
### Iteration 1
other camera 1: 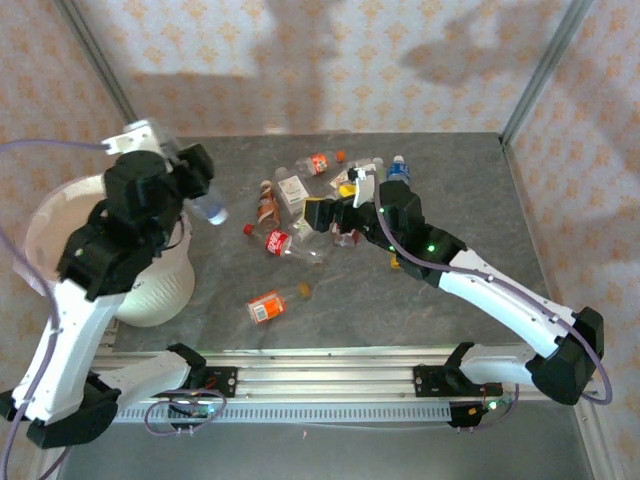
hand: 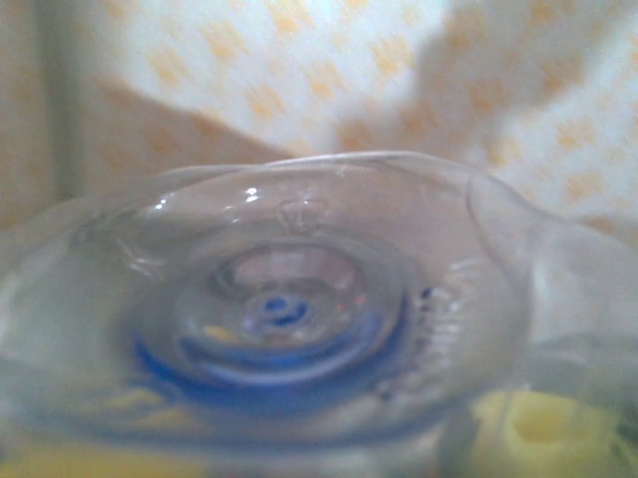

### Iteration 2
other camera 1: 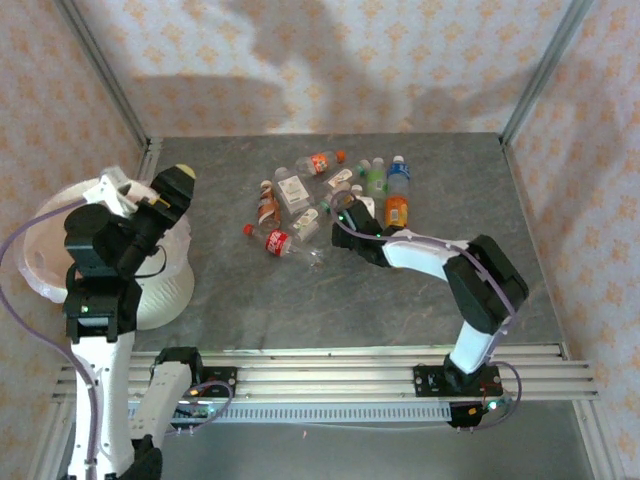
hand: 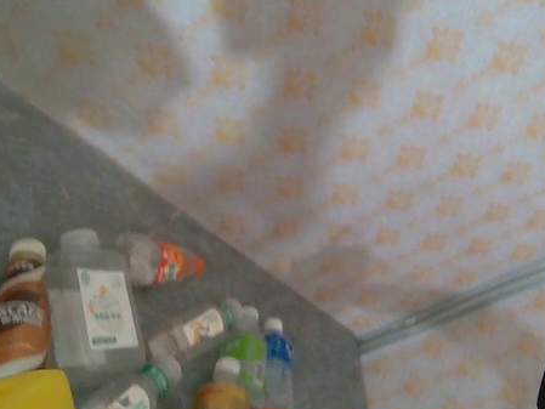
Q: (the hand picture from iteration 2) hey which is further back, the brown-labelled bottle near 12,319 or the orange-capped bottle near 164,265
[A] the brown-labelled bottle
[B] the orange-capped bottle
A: B
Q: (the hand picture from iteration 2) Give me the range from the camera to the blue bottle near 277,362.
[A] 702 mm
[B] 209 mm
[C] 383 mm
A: A
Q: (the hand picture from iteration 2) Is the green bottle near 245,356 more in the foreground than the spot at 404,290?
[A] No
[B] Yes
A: B
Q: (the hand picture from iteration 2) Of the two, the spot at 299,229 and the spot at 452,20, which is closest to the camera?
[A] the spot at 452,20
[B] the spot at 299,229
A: A
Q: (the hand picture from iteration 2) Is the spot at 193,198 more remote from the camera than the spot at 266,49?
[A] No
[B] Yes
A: B
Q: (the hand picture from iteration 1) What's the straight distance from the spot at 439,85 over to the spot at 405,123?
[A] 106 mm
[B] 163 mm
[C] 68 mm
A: C
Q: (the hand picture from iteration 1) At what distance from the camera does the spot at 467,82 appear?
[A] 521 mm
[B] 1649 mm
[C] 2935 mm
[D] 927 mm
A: A
